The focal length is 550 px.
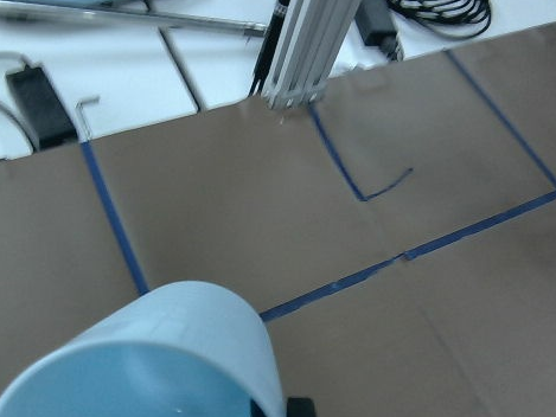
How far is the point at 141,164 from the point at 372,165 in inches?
10.71

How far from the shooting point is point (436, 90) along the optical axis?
2.494ft

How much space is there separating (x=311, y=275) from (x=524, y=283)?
0.250 m

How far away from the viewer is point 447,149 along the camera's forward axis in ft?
2.314

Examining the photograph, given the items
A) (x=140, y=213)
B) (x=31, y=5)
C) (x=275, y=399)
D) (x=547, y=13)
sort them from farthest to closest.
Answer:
(x=547, y=13) > (x=31, y=5) > (x=140, y=213) > (x=275, y=399)

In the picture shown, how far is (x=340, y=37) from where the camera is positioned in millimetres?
585

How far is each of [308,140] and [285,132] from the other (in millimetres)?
30

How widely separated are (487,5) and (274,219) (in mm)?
672

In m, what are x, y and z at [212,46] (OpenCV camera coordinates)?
(-0.102, -0.251, 0.863)

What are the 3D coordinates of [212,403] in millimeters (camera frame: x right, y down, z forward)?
(-26, 77, 214)

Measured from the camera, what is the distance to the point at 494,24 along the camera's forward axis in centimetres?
100.5

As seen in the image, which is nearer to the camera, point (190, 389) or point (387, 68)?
point (190, 389)

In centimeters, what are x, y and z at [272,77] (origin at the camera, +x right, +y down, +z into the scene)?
(-0.7, -14.4, 61.5)

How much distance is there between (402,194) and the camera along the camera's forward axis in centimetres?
65.2

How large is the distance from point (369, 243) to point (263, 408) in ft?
1.599

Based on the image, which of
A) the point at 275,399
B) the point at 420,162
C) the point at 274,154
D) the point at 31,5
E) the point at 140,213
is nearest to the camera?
the point at 275,399

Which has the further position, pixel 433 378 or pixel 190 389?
pixel 433 378

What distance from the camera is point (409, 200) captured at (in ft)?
2.131

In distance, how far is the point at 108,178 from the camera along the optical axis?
56.6cm

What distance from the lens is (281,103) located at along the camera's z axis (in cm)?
64.9

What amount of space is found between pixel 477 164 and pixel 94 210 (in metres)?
0.463

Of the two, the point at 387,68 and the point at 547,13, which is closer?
the point at 387,68

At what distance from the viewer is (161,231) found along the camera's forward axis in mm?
552
